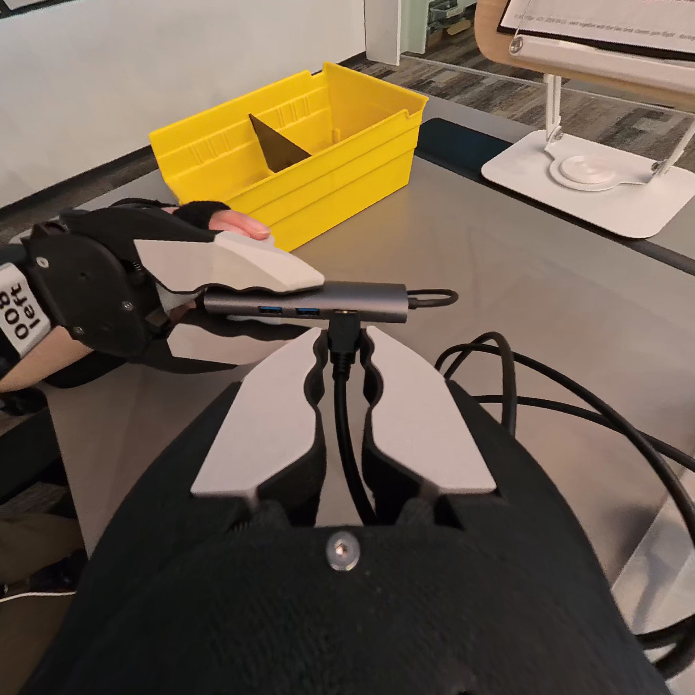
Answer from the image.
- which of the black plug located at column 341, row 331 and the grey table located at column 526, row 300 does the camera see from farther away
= grey table
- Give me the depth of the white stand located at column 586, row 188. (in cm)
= 37.1
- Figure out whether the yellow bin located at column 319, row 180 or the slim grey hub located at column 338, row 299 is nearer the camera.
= slim grey hub
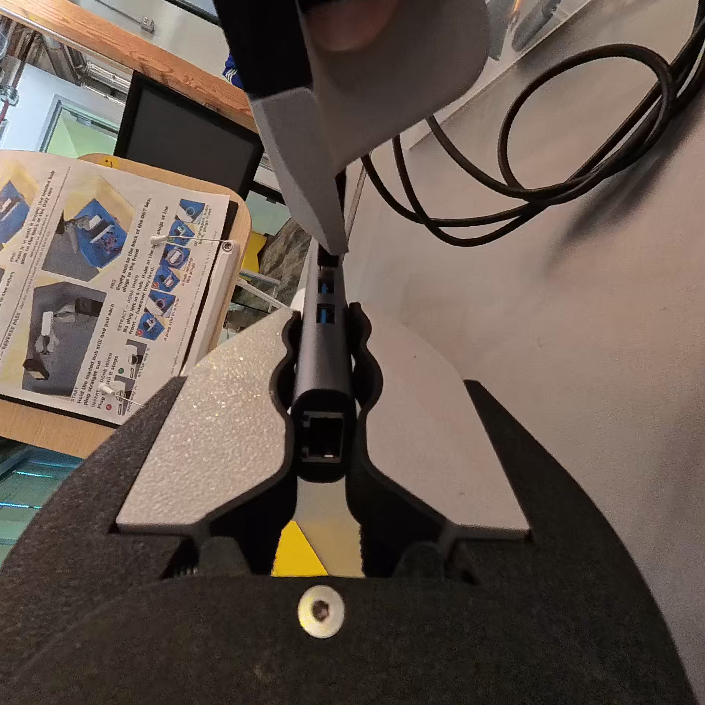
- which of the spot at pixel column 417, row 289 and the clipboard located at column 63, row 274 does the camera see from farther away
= clipboard located at column 63, row 274
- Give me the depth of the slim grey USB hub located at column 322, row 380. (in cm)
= 8.7
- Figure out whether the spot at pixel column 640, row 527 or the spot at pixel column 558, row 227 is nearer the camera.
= spot at pixel column 640, row 527
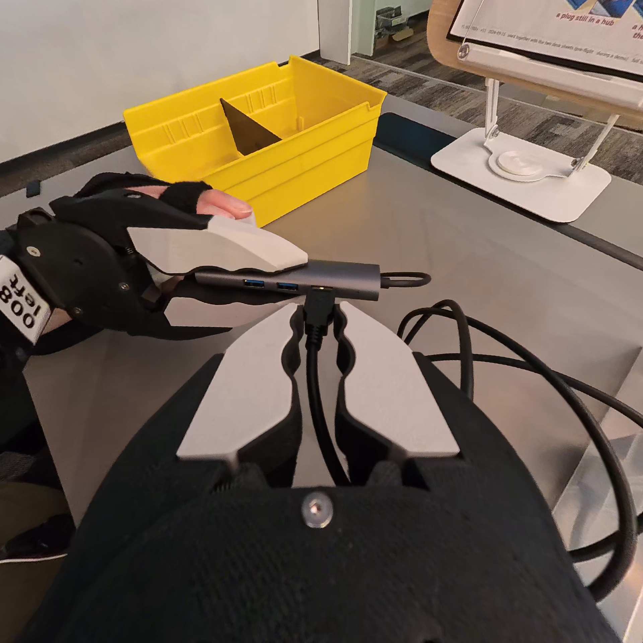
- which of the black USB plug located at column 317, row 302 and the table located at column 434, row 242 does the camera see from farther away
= table
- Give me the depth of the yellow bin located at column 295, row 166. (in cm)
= 33.8
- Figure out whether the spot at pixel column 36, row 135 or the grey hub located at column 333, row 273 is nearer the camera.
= grey hub located at column 333, row 273
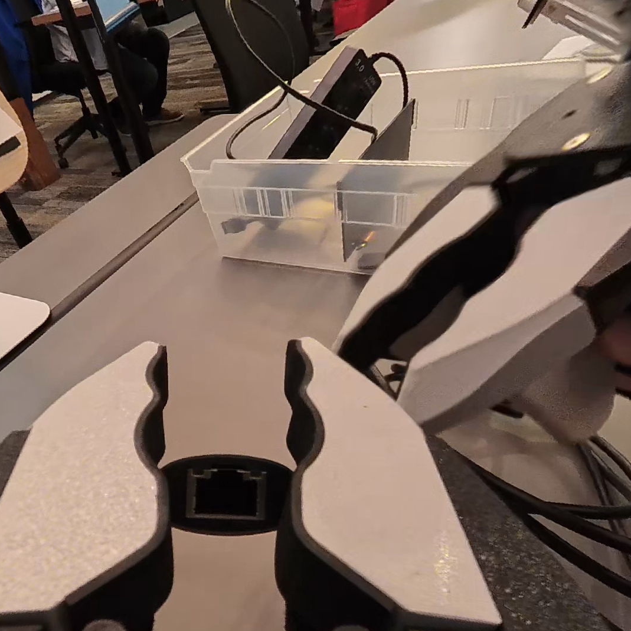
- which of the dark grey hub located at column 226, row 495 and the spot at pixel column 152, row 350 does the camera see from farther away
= spot at pixel column 152, row 350
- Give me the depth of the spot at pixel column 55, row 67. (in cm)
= 287.8
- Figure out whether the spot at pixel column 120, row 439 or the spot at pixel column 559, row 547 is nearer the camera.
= spot at pixel column 120, row 439
